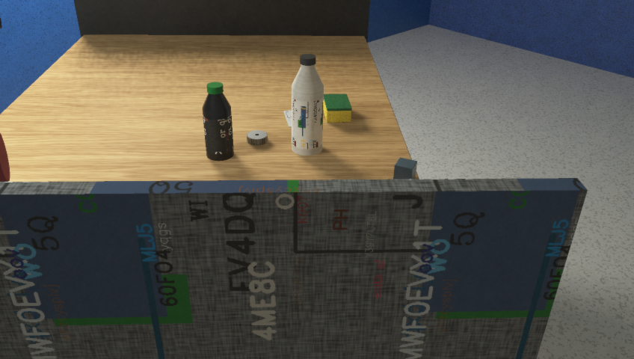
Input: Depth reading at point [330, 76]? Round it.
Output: 153 centimeters
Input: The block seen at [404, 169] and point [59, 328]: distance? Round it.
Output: 66 centimeters
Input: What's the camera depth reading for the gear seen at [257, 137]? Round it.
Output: 117 centimeters
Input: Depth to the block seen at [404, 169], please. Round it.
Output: 104 centimeters
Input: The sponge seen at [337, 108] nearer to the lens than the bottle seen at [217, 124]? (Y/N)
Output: N
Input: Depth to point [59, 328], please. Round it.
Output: 54 centimeters
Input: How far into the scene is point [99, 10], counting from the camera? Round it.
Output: 177 centimeters
